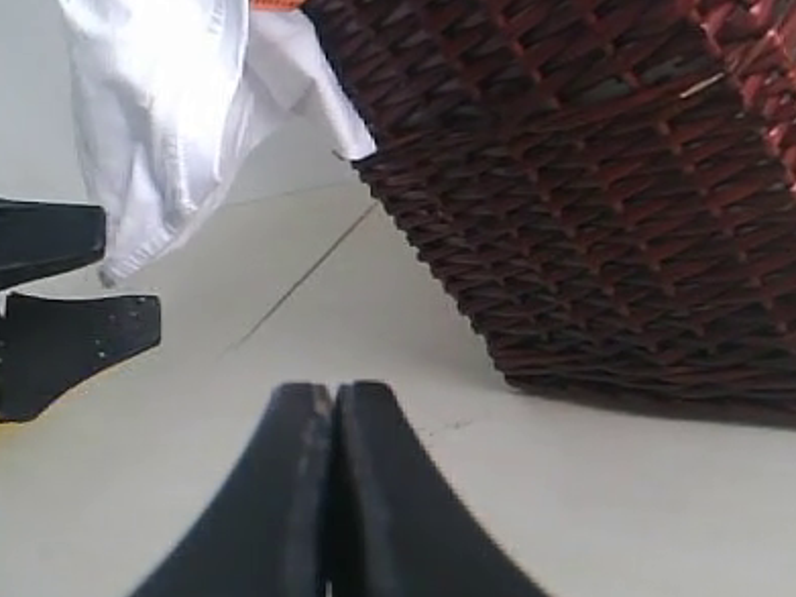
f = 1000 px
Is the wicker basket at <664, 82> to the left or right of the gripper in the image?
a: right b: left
a
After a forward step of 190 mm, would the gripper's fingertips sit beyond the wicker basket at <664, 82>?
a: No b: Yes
a
